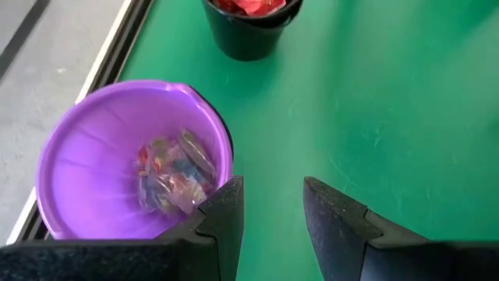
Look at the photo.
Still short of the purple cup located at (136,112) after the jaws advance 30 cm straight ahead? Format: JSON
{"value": false}
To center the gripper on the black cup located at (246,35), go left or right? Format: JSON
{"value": "left"}
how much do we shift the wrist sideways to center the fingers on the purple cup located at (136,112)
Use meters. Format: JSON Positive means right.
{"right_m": -0.137}
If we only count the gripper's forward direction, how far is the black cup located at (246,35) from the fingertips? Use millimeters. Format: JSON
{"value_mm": 259}
